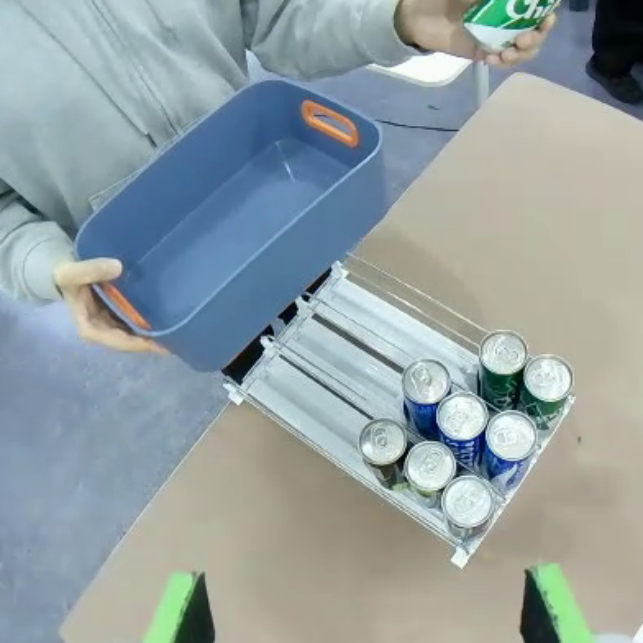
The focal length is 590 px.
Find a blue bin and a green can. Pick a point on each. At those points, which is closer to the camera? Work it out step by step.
Blue bin: pixel (222, 232), depth ≈ 65.1 cm
Green can: pixel (547, 376), depth ≈ 58.4 cm
Compare the depths: 58.4 < 65.1
Answer: green can
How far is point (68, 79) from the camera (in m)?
0.515
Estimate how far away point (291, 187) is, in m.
0.660
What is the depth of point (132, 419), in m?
1.826
